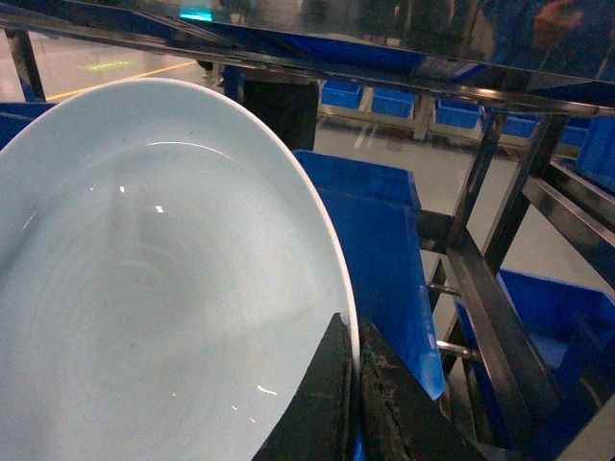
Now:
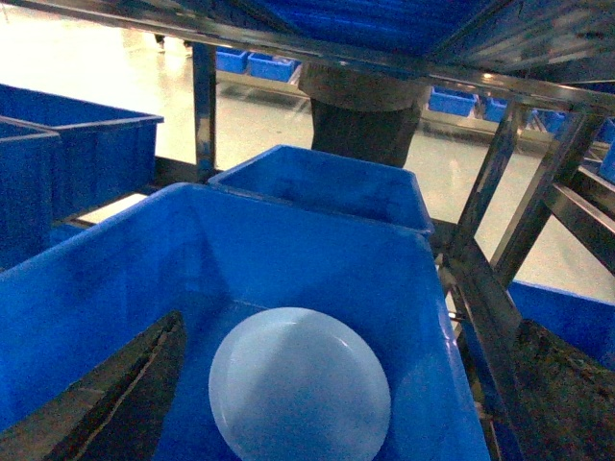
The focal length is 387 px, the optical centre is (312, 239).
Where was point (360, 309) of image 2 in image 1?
[363, 271]
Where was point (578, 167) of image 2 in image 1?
[550, 161]
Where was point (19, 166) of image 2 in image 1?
hidden
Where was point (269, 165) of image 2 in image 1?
hidden
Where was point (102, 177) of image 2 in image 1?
hidden
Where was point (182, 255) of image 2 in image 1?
hidden
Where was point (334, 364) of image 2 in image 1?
hidden
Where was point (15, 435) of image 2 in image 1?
on the gripper
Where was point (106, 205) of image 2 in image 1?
hidden
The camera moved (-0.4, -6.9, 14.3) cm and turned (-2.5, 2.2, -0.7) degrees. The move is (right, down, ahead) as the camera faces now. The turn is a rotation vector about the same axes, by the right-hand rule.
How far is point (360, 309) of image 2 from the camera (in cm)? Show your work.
Same point in image 1: (363, 271)
Lens distortion: small
With the camera's turn undone = (363, 271) rotated by (2.5, -2.2, 0.7) degrees = (348, 254)
Parallax in y = 254 − 309 = -55 px
Pixels from centre = 254 − 239 = 15 px
Depth = (focal length × move down − pixels from centre × move ahead) / parallax = (387 × (-6.9) − 15 × 14.3) / (-55) = (-2670.3 − 214.5) / (-55) = -2884.8 / (-55) = 52.5 cm
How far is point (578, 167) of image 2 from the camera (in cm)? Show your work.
Same point in image 1: (550, 161)
Lens distortion: small
With the camera's turn undone = (550, 161) rotated by (2.5, -2.2, 0.7) degrees = (533, 148)
Parallax in x = 533 − 578 = -45 px
Pixels from centre = 533 − 312 = 221 px
Depth = (focal length × move right − pixels from centre × move ahead) / parallax = (387 × (-0.4) − 221 × 14.3) / (-45) = (-154.8 − 3160.3) / (-45) = -3315.1 / (-45) = 73.7 cm
